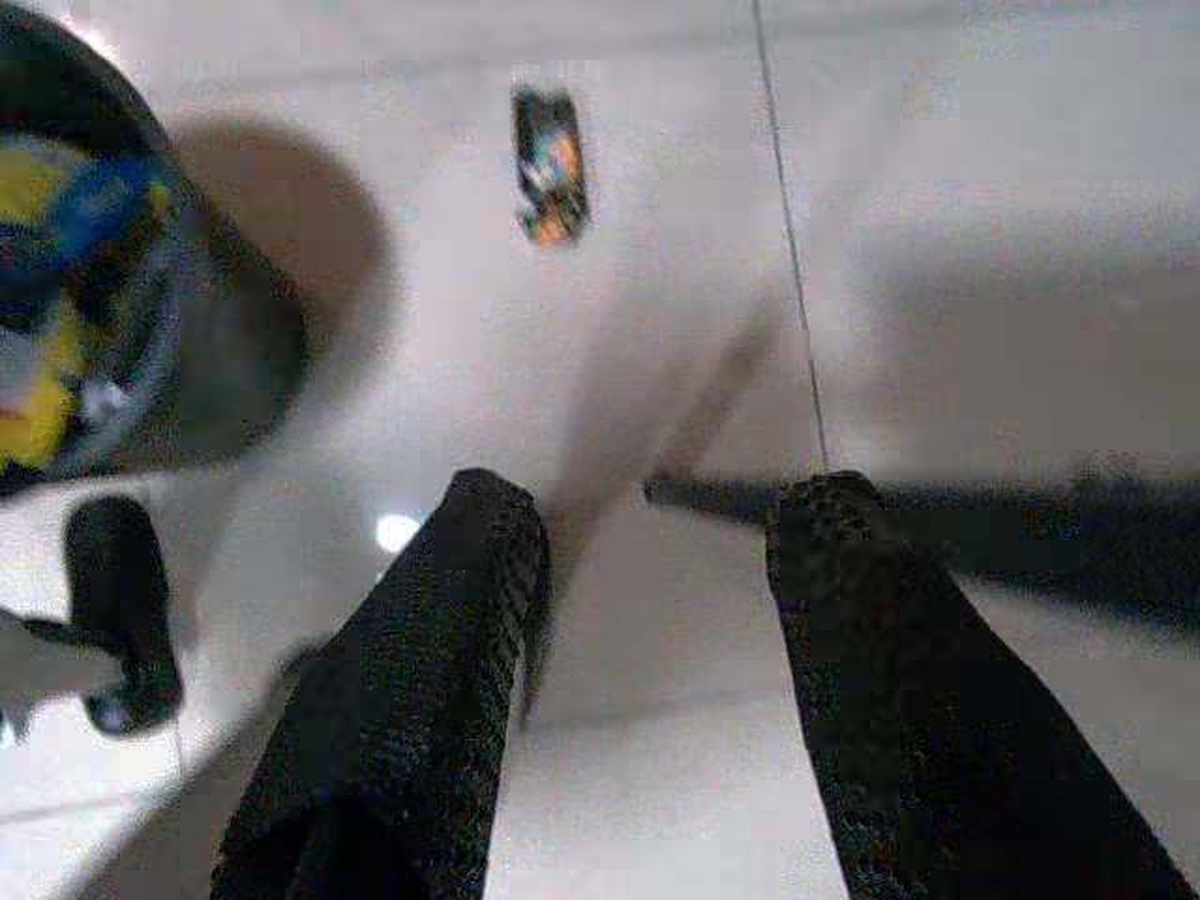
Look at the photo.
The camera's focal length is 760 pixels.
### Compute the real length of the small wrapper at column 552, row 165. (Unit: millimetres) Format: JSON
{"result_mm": 126}

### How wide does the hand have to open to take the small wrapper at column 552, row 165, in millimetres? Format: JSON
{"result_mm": 54}

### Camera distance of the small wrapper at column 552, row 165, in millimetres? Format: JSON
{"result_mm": 606}

